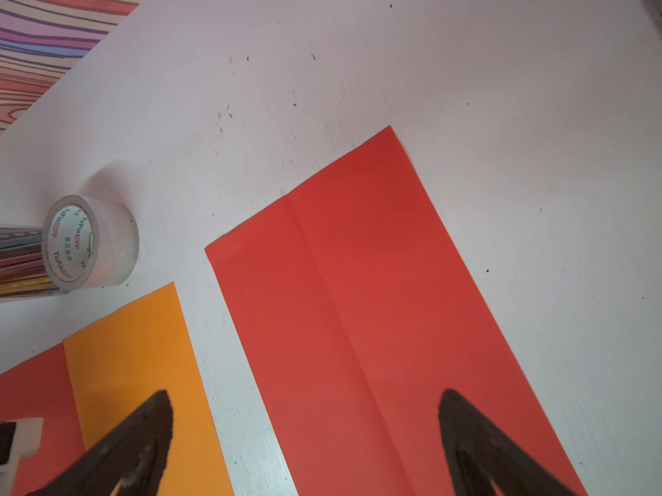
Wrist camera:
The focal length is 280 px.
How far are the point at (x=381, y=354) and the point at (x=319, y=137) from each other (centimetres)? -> 18.7 cm.
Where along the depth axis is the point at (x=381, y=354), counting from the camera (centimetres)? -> 23.7 cm.
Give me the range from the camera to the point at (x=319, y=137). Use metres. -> 0.256 m.
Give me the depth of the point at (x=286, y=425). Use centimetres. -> 25.9 cm.
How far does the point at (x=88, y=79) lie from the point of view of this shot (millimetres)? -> 343 mm.
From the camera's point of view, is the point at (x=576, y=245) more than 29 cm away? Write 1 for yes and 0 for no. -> 0
